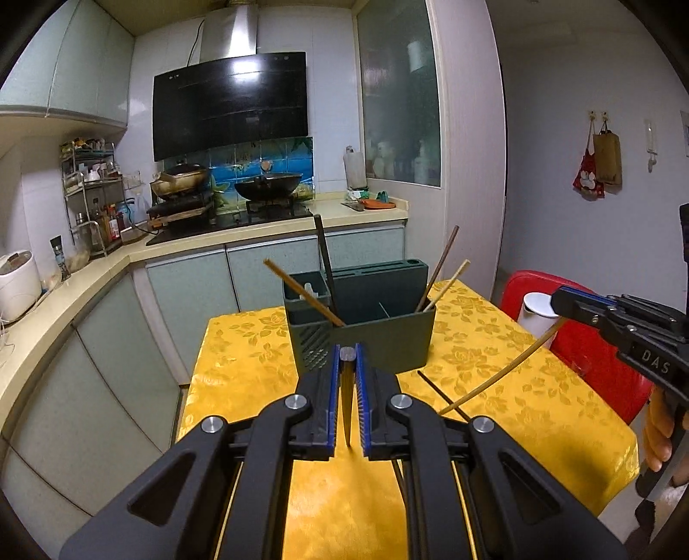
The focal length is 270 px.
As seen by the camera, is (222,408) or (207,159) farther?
(207,159)

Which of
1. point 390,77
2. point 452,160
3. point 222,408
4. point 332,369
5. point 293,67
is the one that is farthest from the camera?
point 293,67

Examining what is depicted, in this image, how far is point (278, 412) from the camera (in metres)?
0.074

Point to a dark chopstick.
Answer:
[347, 401]

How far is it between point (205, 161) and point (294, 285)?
1383 millimetres

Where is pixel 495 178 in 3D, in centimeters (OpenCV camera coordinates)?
(58.1, -41.2, 84.0)

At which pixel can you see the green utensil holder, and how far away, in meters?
(379, 340), 0.366 meters

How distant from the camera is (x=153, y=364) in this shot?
0.920 meters

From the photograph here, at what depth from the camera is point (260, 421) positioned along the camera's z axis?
0.227 ft

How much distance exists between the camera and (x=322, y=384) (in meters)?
0.092

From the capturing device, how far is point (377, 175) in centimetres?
134.0

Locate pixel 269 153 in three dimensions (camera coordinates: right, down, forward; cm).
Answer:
(-41.5, -74.9, 131.9)

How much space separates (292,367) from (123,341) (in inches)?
30.45

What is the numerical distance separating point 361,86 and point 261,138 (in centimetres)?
68.8

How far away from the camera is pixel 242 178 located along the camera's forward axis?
1.333 meters

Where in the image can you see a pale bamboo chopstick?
(508, 366)

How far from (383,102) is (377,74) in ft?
0.611

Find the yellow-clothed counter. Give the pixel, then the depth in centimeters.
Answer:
(241, 358), 45.5 centimeters

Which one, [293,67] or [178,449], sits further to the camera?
[293,67]

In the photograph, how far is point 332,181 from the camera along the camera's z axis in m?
1.499

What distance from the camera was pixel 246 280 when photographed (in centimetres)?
101.5
